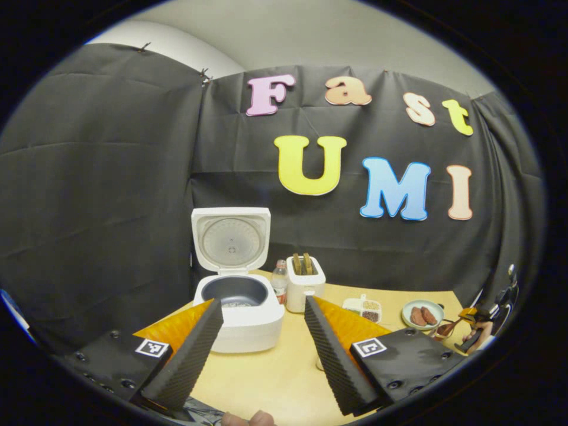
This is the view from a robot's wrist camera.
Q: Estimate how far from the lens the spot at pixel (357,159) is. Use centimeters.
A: 82.7 centimeters.
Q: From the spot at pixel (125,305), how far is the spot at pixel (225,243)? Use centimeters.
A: 71.7 centimeters.
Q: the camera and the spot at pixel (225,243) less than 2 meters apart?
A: Yes.
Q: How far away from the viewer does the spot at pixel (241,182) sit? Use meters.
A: 0.999 meters.
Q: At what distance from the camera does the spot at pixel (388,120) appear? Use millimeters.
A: 740 millimeters.
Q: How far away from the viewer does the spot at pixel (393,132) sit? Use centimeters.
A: 74.4 centimeters.
